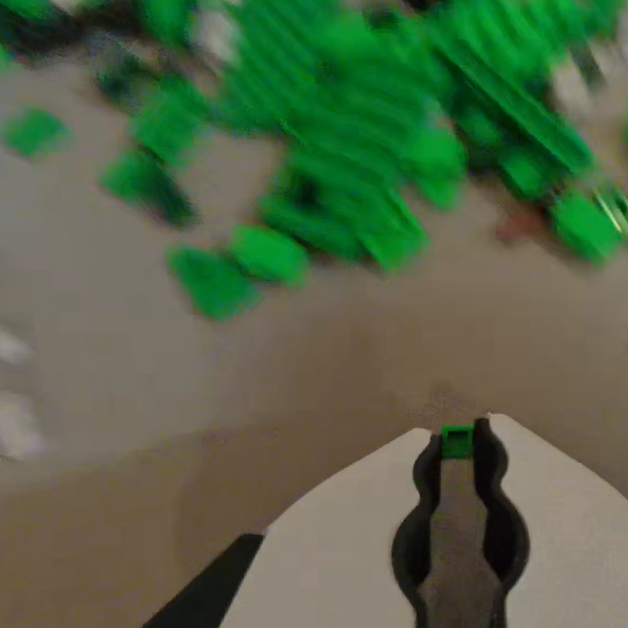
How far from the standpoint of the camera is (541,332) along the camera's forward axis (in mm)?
170

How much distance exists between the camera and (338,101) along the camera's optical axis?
21.0cm

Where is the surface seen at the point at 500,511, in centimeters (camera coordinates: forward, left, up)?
(9.3, -3.1, -3.2)

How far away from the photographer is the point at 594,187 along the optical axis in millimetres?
186

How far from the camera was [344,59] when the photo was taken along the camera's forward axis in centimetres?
22.1

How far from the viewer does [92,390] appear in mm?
202

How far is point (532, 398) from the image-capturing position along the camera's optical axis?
16.2 centimetres

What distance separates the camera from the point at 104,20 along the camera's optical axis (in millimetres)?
254

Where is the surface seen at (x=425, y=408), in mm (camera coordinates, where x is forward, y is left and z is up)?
(170, -32, -27)

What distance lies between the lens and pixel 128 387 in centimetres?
20.0

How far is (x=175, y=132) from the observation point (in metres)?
0.23

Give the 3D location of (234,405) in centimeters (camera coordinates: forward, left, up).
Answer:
(18.7, 2.1, -2.9)
